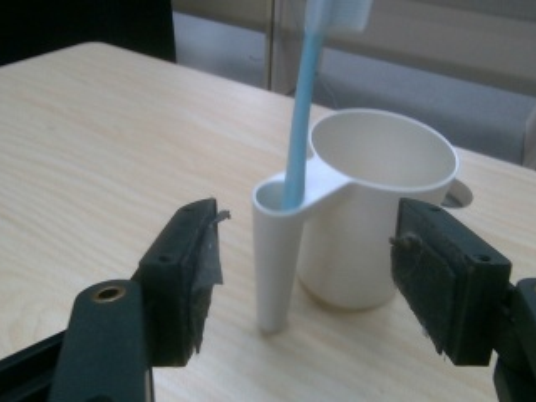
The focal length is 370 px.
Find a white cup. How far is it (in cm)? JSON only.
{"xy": [384, 159], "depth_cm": 21.9}
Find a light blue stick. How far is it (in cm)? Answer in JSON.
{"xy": [293, 196], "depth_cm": 14.6}
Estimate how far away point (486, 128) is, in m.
1.618
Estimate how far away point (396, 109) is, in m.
1.700
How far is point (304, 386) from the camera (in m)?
0.185
